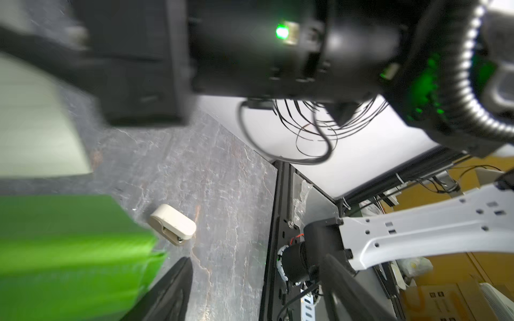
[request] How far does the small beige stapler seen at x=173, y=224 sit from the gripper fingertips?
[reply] From the end effector fingertips to the small beige stapler seen at x=173, y=224 it is 200 mm.
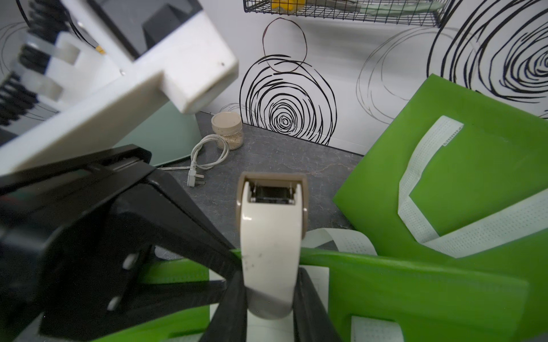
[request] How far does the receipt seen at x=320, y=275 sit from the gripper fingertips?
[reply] From the end effector fingertips to the receipt seen at x=320, y=275 it is 33 mm.
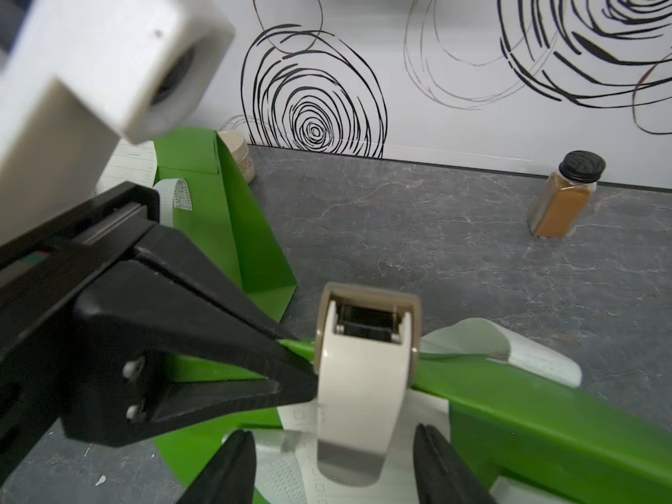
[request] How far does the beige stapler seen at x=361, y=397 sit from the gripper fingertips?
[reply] From the end effector fingertips to the beige stapler seen at x=361, y=397 it is 18 mm.
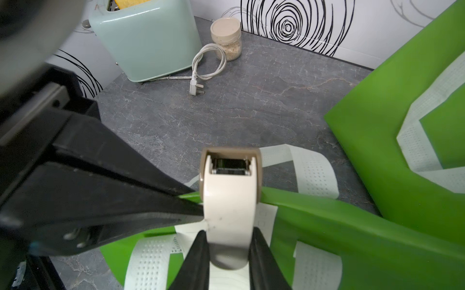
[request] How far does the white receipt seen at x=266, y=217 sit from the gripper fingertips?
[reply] From the end effector fingertips to the white receipt seen at x=266, y=217 it is 24 mm.
